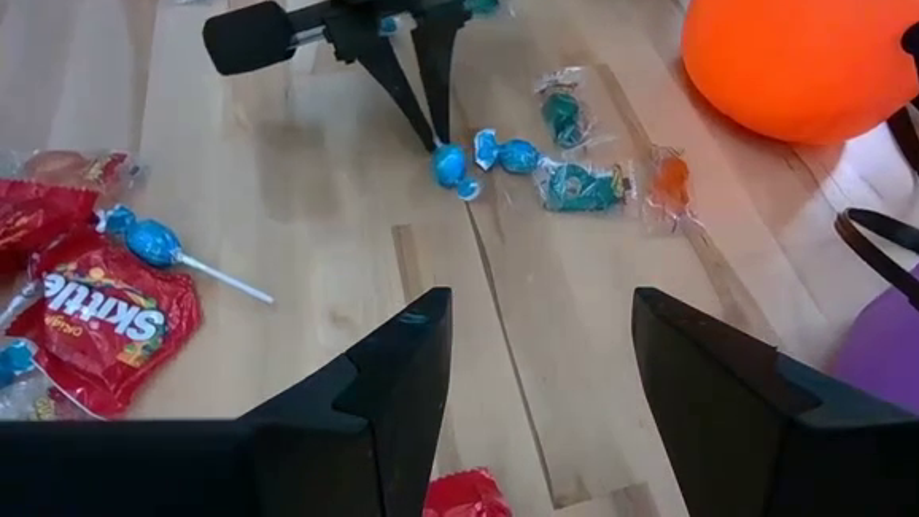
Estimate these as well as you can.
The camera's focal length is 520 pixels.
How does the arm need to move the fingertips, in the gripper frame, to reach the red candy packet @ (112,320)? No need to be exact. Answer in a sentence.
Relative to the jaws and in their own frame, the red candy packet @ (112,320) is 18 centimeters to the left, 6 centimeters down and 10 centimeters forward.
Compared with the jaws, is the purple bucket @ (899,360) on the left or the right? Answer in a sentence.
To line up with the purple bucket @ (899,360), the gripper must shift right.
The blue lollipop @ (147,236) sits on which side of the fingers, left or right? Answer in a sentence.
Relative to the gripper, the blue lollipop @ (147,236) is on the left.
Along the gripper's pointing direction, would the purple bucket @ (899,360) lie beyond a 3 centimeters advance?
yes
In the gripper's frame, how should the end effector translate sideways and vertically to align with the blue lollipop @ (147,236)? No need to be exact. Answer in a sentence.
The in-plane displacement from the gripper axis to the blue lollipop @ (147,236) amounts to 18 centimeters to the left and 3 centimeters down.
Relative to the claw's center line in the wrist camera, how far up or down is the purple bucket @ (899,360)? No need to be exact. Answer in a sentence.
From the hand camera's perspective, the purple bucket @ (899,360) is offset from the gripper centerline by 6 centimeters down.
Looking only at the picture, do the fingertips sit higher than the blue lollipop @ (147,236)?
No.
